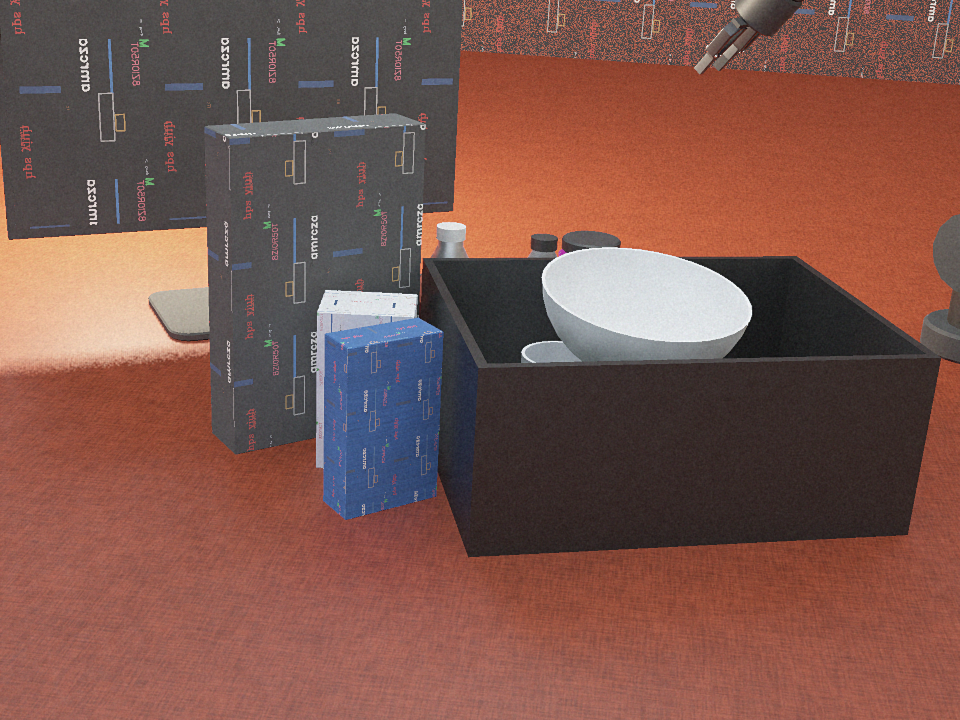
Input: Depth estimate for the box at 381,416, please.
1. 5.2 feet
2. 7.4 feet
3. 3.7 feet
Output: 3.
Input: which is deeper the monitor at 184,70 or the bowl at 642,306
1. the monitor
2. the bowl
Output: 1.
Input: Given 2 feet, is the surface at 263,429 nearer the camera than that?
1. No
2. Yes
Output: 1.
